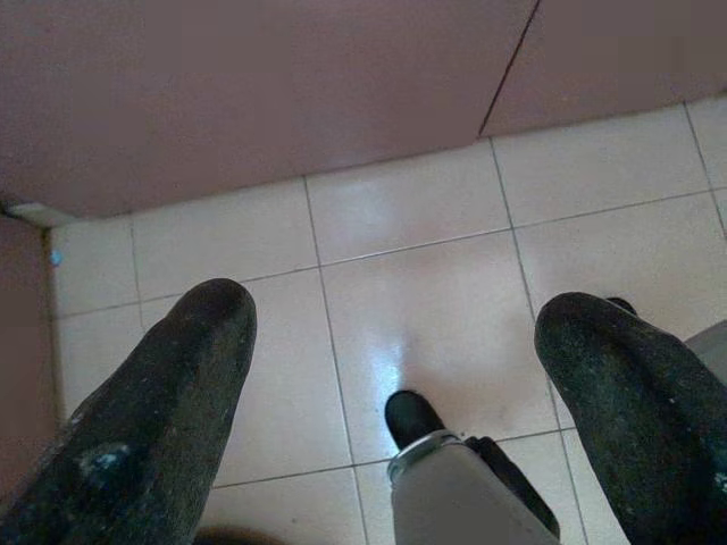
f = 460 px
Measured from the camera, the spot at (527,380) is 653 millimetres away.
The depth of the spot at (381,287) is 692 millimetres.
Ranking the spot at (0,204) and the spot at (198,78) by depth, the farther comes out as the spot at (0,204).
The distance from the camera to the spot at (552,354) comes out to 98 millimetres.
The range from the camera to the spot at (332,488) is 655 millimetres.
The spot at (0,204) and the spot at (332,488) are 585 millimetres apart.
